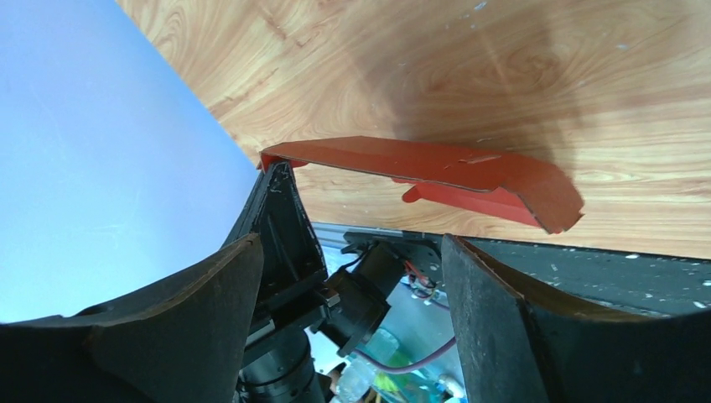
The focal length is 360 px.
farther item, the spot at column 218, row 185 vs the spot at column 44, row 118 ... the spot at column 218, row 185
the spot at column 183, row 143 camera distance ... 25in
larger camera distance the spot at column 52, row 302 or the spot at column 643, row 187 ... the spot at column 52, row 302
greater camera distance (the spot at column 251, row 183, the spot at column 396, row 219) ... the spot at column 251, row 183
